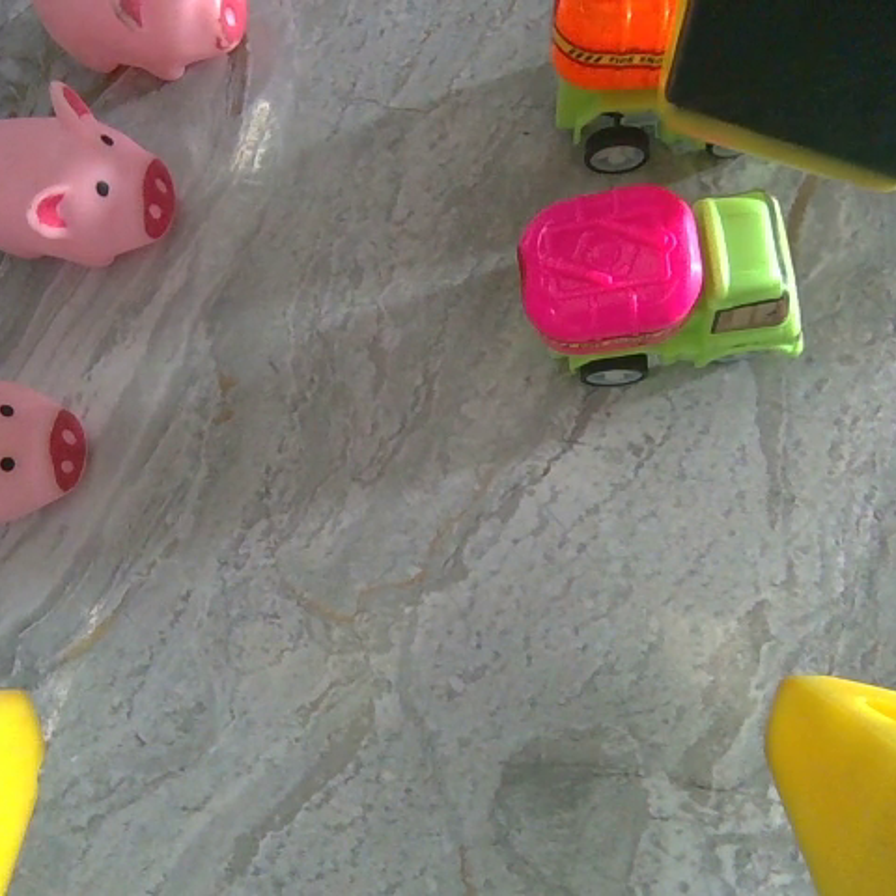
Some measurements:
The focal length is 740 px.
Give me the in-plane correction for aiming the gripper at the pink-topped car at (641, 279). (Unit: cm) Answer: right by 3.9 cm, then up by 4.6 cm
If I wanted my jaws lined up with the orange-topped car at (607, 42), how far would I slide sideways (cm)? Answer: right by 3.6 cm
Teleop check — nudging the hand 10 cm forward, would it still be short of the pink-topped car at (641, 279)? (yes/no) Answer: no
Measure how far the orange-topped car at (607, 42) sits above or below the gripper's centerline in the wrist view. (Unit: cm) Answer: up by 8.1 cm
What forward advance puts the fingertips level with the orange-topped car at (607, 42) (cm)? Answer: approximately 7.4 cm
